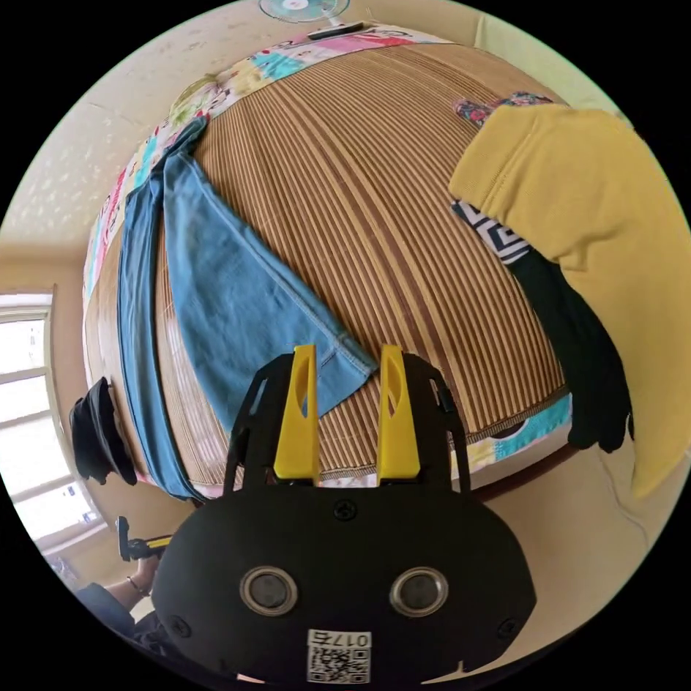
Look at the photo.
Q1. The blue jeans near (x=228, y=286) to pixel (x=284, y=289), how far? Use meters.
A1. 0.086

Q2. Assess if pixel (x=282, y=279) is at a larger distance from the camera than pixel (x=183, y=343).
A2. no

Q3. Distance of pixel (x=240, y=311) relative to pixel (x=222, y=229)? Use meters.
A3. 0.130

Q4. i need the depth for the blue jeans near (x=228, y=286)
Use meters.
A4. 0.227

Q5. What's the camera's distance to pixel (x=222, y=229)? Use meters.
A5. 0.230

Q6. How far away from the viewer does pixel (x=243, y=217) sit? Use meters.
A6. 0.230

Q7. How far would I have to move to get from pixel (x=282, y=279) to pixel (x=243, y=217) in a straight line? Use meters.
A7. 0.130

